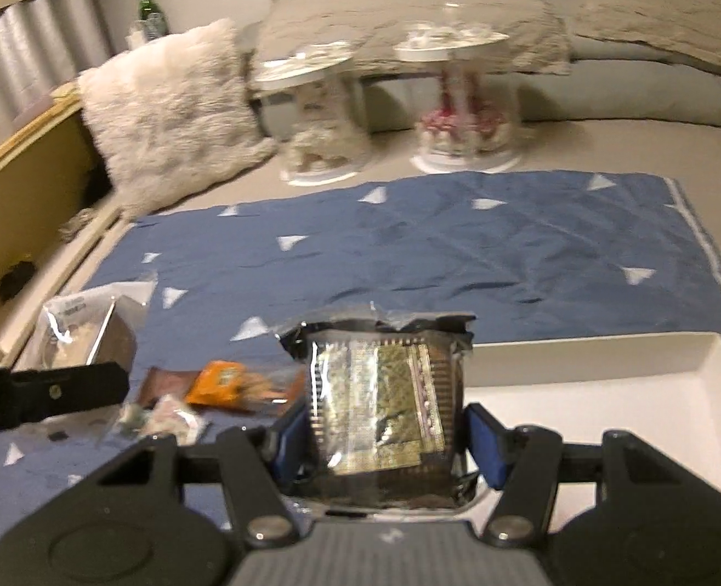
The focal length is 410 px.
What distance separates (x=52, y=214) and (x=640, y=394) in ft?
3.955

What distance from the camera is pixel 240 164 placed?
79.8 cm

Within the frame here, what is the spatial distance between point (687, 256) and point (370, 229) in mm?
393

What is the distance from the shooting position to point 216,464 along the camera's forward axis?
84 mm

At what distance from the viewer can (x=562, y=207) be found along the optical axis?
1.486 feet

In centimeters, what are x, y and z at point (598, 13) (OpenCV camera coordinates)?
(47.6, -59.8, 59.2)

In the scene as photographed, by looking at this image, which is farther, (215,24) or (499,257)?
(215,24)

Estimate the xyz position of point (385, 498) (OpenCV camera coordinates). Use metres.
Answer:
(0.006, 0.059, 0.107)

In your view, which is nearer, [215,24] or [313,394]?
[313,394]

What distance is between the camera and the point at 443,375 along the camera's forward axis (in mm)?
123

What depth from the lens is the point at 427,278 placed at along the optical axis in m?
0.427

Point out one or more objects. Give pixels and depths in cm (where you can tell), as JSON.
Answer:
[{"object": "tray", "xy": [665, 382], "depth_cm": 25.7}, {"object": "orange packet", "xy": [222, 382], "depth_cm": 37.5}, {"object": "fluffy pillow", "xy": [171, 108], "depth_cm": 68.0}, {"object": "wooden shelf", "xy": [12, 201]}, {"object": "pastry", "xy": [84, 328], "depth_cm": 15.4}, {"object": "shiny dark pack", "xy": [384, 410], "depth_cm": 11.7}]

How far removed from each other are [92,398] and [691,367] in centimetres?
38.0

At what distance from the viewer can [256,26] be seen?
897 millimetres

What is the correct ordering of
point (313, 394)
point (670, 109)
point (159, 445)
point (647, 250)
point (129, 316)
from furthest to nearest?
1. point (670, 109)
2. point (647, 250)
3. point (129, 316)
4. point (313, 394)
5. point (159, 445)

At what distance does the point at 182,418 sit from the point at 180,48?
0.721 m

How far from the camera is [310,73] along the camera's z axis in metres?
0.596

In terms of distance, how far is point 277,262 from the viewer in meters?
0.526
